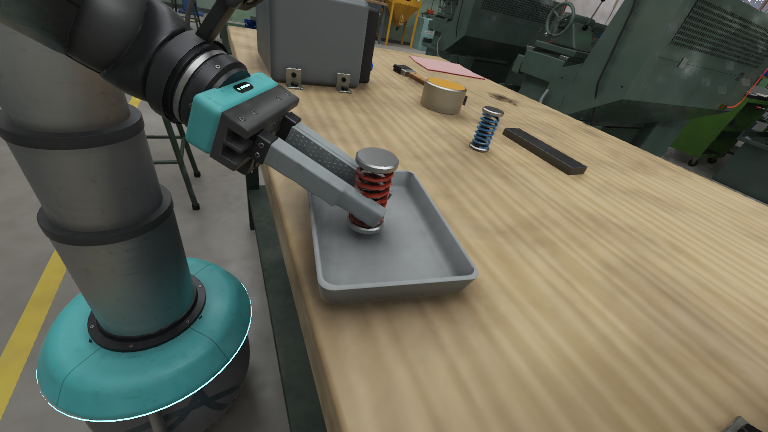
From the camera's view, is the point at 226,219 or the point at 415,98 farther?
the point at 226,219

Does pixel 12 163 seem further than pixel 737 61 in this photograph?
No

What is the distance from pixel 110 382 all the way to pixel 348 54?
2.363ft

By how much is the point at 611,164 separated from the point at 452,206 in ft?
1.429

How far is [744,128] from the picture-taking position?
375.0 cm

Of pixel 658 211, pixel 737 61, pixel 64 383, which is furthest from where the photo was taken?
pixel 737 61

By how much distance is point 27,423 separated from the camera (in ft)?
2.450

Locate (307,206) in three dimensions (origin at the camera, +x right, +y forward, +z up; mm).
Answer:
(-74, 296, 9)

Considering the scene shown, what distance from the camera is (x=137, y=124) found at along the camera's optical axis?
0.412 m

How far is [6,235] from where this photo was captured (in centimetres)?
115.9

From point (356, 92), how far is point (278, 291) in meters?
0.617

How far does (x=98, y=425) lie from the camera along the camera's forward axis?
598 mm

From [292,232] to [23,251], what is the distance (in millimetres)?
1510

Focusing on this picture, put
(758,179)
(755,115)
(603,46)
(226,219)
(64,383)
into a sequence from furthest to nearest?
(755,115), (758,179), (603,46), (226,219), (64,383)

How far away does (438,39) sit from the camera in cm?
452.8

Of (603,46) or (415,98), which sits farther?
(603,46)

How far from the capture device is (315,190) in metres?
0.234

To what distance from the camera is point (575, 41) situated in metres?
2.157

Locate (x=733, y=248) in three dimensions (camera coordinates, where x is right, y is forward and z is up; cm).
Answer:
(45.4, 39.7, -4.2)

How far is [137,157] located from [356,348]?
1.417 feet

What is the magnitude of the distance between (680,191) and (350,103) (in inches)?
23.92

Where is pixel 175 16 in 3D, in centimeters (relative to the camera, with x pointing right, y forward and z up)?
(-14.4, 21.2, 13.8)

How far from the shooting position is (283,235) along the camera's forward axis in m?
0.275
